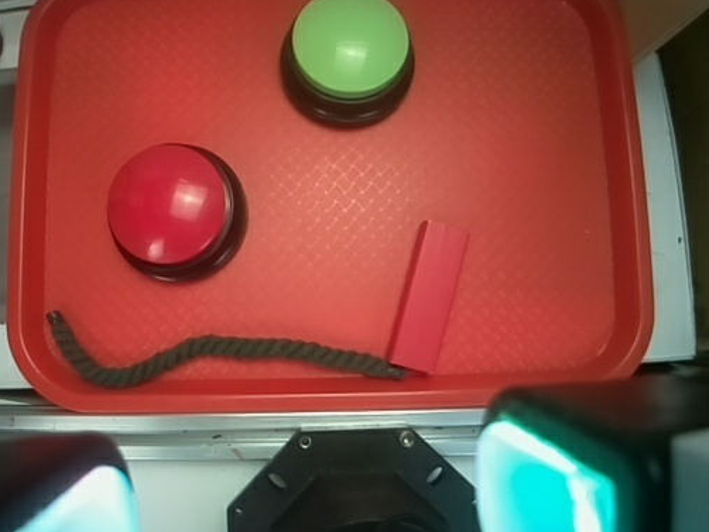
**Any idea how far the red tray at (534, 133) is from point (382, 373)?**
194 mm.

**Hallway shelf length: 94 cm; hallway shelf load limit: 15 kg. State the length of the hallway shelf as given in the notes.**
94 cm

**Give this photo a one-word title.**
Tray

**Determine whether the red tray at (534, 133) is positioned at a distance of less than 160 mm from the camera. True or false?**
False.

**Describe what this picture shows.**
A red tray holds a green button, a red button, a red block and a dark rope, with parts of a gripper visible at the bottom edge.

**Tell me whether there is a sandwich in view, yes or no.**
No, there's no sandwich.

**what is distance between the small red block at (430, 295) and the red button at (171, 206)**
165 mm.

**Along the viewing direction, how far away is the small red block at (430, 295)?**
297 mm.

